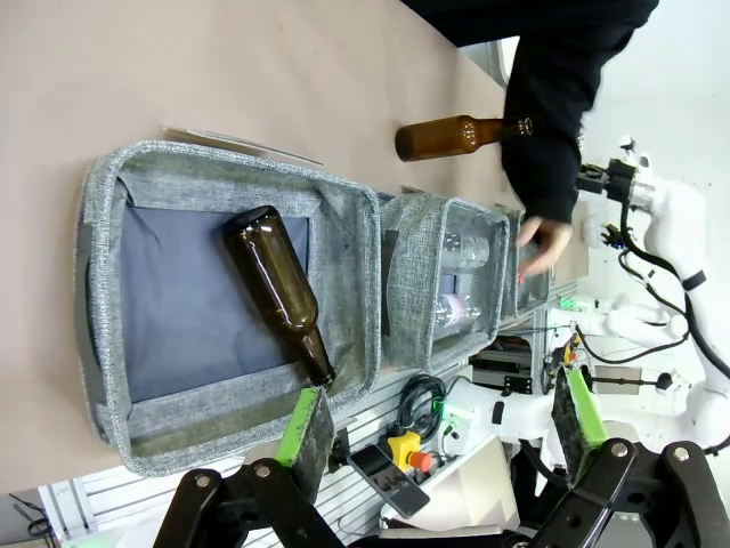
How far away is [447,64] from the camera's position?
0.709m

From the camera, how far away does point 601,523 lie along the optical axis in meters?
0.065

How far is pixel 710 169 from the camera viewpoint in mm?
2402

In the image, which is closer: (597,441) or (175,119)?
(597,441)

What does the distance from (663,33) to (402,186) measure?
2.936 m

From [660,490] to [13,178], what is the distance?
0.378 m

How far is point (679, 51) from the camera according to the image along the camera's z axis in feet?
6.698

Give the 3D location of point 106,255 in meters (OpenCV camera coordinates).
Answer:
(-0.150, -0.015, 0.208)

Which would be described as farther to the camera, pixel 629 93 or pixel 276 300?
pixel 629 93

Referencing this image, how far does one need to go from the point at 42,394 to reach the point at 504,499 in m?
1.421

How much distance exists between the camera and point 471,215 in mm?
611

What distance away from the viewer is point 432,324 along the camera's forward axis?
0.476 metres

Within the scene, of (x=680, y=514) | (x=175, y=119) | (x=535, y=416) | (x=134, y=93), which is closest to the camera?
(x=680, y=514)

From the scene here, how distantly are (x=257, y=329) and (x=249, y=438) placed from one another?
0.120 metres

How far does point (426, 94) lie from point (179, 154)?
51.4cm

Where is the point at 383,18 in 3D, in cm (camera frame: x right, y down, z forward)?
(2.9, -40.0, 54.7)

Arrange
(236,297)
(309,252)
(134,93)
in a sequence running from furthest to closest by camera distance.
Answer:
(309,252)
(236,297)
(134,93)

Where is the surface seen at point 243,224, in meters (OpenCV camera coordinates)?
(-0.104, -0.048, 0.341)

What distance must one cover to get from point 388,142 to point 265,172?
0.911ft

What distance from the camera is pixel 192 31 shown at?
1.037 ft

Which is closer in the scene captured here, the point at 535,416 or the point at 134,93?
the point at 134,93

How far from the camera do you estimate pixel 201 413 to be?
0.347 m

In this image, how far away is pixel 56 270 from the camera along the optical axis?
9.68 inches
